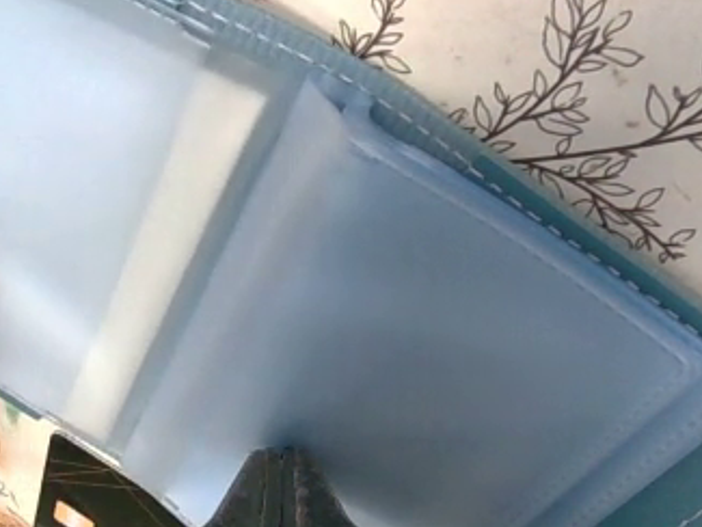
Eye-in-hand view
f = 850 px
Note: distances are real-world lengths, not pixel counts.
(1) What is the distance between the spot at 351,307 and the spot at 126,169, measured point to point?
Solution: 4.0 centimetres
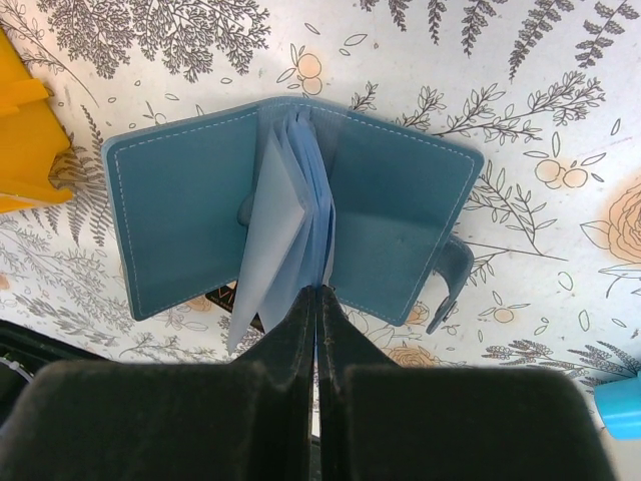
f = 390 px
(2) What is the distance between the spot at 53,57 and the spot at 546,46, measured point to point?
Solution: 22.8 centimetres
